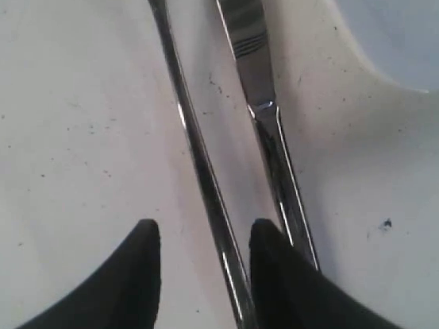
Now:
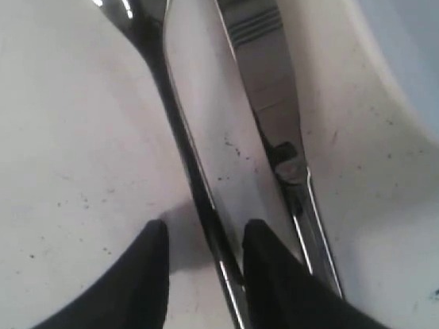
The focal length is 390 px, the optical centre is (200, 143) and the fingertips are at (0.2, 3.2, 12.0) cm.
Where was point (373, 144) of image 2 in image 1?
[331, 88]
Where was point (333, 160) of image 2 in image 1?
[298, 102]
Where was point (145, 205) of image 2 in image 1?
[142, 133]
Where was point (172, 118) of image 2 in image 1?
[170, 62]
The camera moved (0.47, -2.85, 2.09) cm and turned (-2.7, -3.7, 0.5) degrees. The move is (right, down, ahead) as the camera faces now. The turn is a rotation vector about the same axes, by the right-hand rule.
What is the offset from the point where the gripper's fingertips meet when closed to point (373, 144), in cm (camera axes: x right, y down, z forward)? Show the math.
Match in image 1: (331, 88)
Lens distortion: small
With the camera's turn undone = (331, 88) rotated by (2.7, 3.7, -0.5) degrees = (360, 66)
Disparity in y = 66 - 144 = -78 px
Pixels from centre = 66 - 143 = -77 px
Depth = (focal length · move down - pixels from centre · move ahead) / disparity = (390 · (-2.85) - (-77) · 2.09) / (-78) = (-1111.5 - (-160.93)) / (-78) = -950.57 / (-78) = 12.2 cm
Right of the camera = (x - centre x) · depth / focal length = (373 - 200) · 12.2 / 390 = 5.4 cm
Down from the camera = (y - centre y) · depth / focal length = (144 - 143) · 12.2 / 390 = 0.0 cm
From the fingertips = (right, down, depth) - fingertips = (5.4, 0.0, 12.2) - (0.2, 3.2, 12.0) = (5.2, -3.2, 0.2) cm
Between the fingers? no
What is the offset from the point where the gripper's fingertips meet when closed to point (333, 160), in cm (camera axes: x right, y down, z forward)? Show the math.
Match in image 1: (298, 102)
Lens distortion: small
With the camera's turn undone = (298, 102) rotated by (2.7, 3.7, -0.5) degrees = (326, 81)
Disparity in y = 81 - 160 = -79 px
Pixels from centre = 81 - 143 = -62 px
Depth = (focal length · move down - pixels from centre · move ahead) / disparity = (390 · (-2.85) - (-62) · 2.09) / (-79) = (-1111.5 - (-129.58)) / (-79) = -981.92 / (-79) = 12.4 cm
Right of the camera = (x - centre x) · depth / focal length = (333 - 200) · 12.4 / 390 = 4.2 cm
Down from the camera = (y - centre y) · depth / focal length = (160 - 143) · 12.4 / 390 = 0.5 cm
From the fingertips = (right, down, depth) - fingertips = (4.2, 0.5, 12.4) - (0.2, 3.2, 12.0) = (4.0, -2.7, 0.4) cm
Between the fingers? no
